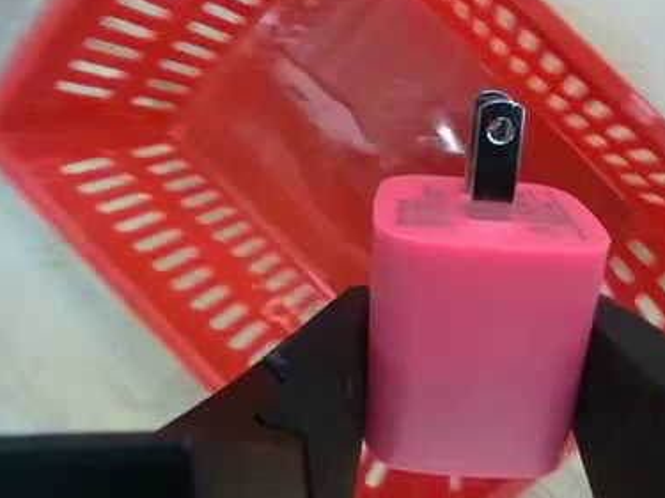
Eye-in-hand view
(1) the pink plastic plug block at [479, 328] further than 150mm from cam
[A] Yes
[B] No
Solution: [B]
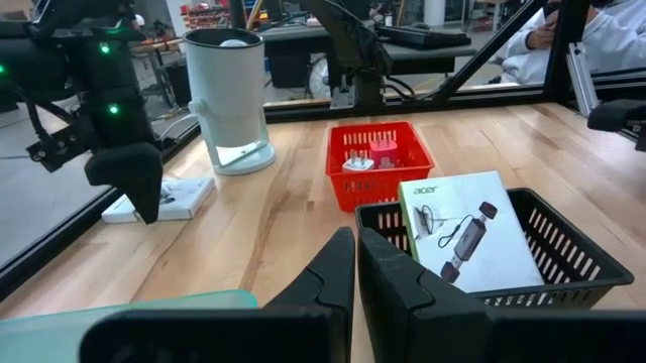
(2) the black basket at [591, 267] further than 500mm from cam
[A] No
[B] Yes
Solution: [A]
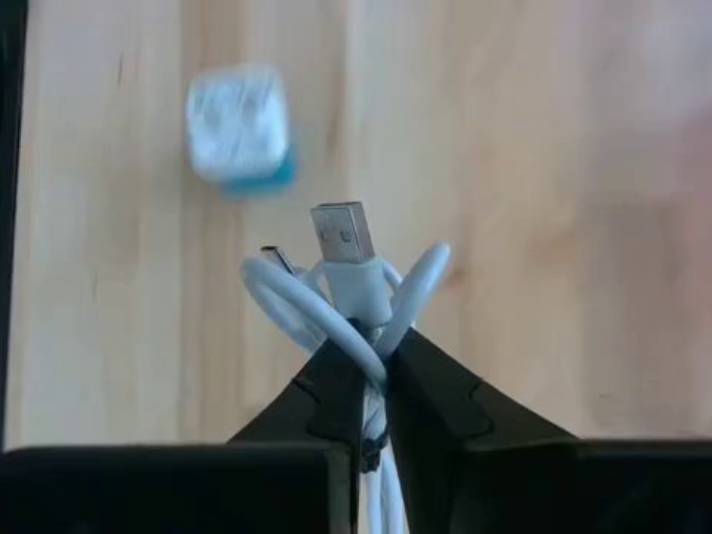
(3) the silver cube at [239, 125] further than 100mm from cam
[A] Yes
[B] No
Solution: [A]
